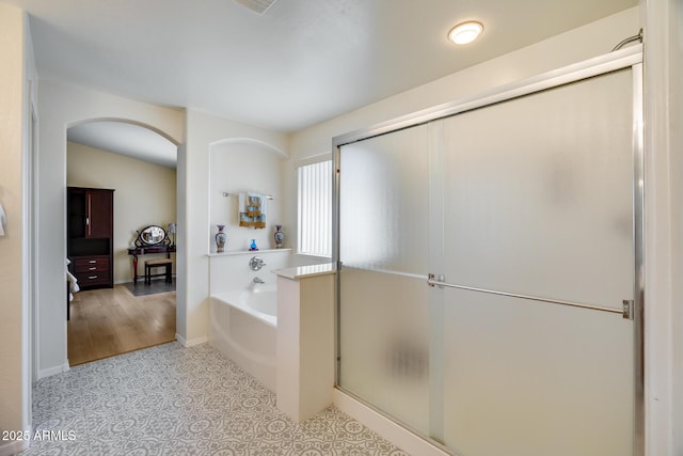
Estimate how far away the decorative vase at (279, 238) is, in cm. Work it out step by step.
Edge pixels: (278, 224), (279, 248)
Real size ≈ 33.4 cm
Size in the image = √((279 - 278)² + (248 - 224)²) = 24 px
Focal length ≈ 290 px
Distance from the camera = focal length · real size / size in the image = 290 · 33.4 / 24 = 403.6 cm
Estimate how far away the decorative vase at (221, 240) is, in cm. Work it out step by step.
Edge pixels: (220, 224), (220, 252)
Real size ≈ 33.3 cm
Size in the image = 252 - 224 = 28 px
Distance from the camera = focal length · real size / size in the image = 290 · 33.3 / 28 = 344.9 cm
